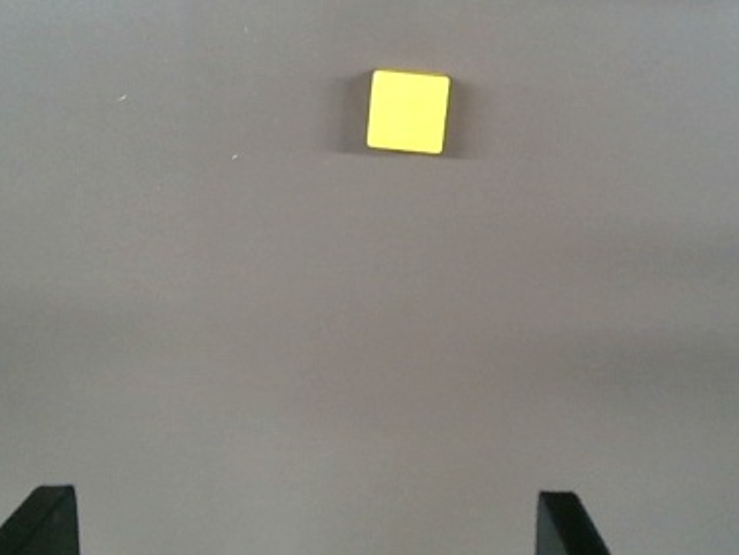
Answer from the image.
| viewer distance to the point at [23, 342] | 24.2 inches |
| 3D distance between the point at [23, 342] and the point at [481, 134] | 15.3 inches |
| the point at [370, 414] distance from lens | 24.5 inches |
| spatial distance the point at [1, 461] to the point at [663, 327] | 21.2 inches |
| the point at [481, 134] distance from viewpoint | 21.8 inches |
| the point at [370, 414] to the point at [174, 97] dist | 11.1 inches |
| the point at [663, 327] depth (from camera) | 23.3 inches |
